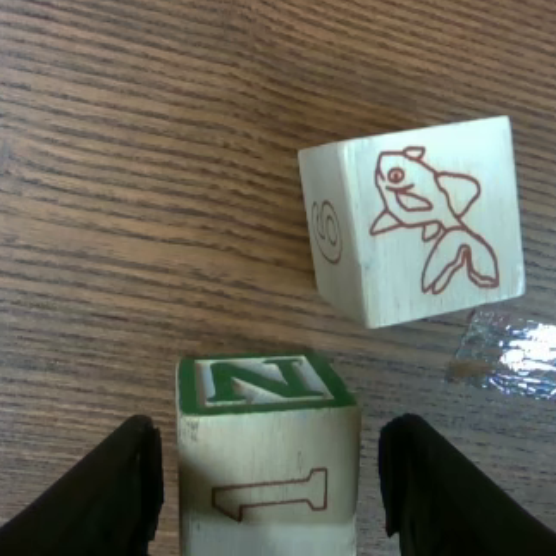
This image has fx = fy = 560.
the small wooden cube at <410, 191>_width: 0.037 meters
